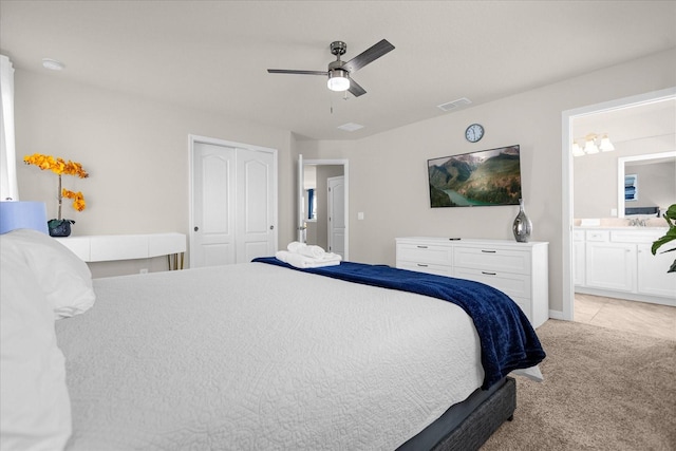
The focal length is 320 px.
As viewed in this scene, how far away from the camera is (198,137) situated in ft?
13.4

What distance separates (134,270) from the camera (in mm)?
3623

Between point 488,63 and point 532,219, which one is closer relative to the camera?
point 488,63

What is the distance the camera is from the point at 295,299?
1445 millimetres

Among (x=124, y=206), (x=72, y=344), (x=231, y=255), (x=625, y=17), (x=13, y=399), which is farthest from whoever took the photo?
(x=231, y=255)

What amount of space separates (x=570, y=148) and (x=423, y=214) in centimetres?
190

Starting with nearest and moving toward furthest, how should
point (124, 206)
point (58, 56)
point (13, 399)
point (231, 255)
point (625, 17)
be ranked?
point (13, 399)
point (625, 17)
point (58, 56)
point (124, 206)
point (231, 255)

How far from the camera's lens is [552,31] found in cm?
246

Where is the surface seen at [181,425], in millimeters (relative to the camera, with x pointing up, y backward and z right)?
(-389, -627, -305)

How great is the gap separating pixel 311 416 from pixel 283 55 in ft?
9.09

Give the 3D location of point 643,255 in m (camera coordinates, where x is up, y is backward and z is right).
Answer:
(-0.36, -3.96, 3.75)

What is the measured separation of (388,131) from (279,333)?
4.54 metres

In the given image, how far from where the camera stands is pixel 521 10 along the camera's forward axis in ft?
7.25

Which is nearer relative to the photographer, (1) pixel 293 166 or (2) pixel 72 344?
(2) pixel 72 344

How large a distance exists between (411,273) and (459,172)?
2.58 m

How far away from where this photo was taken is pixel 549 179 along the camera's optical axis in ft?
11.4

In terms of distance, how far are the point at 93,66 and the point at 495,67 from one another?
12.2ft

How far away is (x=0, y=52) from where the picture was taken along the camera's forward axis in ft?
8.86

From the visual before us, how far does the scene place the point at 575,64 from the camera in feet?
9.87

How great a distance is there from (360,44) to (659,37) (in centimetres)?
240

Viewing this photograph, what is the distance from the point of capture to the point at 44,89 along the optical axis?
3.14 meters

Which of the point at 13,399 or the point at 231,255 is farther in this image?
the point at 231,255

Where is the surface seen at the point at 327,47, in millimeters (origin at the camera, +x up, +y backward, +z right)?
(1450, -2617, -82)
